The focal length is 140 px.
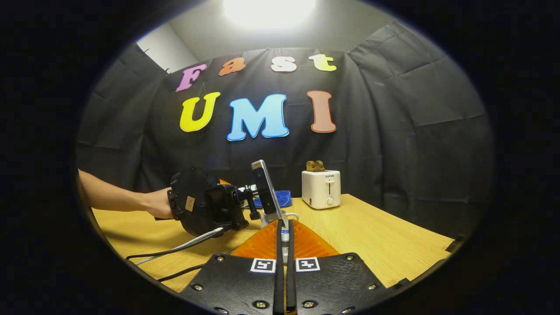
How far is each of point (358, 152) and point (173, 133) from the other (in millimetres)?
1190

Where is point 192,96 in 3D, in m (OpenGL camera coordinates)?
(-0.673, 0.558, -0.785)

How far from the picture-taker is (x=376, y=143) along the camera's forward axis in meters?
0.60

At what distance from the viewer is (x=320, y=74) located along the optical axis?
778mm

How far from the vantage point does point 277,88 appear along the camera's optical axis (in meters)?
0.78

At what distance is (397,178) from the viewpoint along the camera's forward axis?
0.47m

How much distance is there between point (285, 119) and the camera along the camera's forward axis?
0.75m

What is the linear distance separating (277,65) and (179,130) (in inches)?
34.88

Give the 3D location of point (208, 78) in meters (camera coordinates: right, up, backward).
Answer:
(-0.585, 0.758, -0.825)

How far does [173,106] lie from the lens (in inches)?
30.00

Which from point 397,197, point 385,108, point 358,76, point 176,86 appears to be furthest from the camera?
point 176,86

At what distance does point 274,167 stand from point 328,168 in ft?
0.97

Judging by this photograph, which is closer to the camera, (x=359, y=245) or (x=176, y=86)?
(x=359, y=245)

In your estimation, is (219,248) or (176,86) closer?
(219,248)

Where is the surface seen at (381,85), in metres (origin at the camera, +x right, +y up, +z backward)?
(0.592, 0.504, -0.532)

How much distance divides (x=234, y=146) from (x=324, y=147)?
0.50 m

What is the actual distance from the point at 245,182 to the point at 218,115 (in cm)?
50.2

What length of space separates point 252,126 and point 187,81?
0.87m

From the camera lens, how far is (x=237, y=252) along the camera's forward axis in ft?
0.25

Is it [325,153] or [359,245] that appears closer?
[359,245]

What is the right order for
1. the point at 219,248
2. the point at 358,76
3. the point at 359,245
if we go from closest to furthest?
the point at 359,245 → the point at 219,248 → the point at 358,76

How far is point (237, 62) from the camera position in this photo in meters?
0.85

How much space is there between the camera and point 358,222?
309 millimetres
